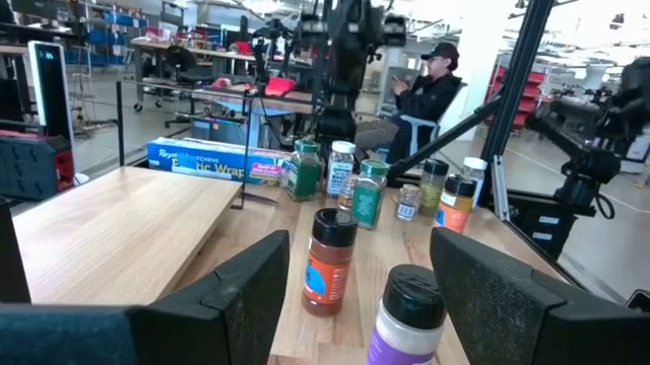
<question>Is the gap between the fingertips and the purple-labelled jar at (406, 314) smaller than 31 cm?</question>
<answer>yes</answer>
<question>What's the fingertip-to-target distance if the target is the brown-lidded jar at (330, 259)? (in centimetres)</question>
<answer>21.3 cm</answer>
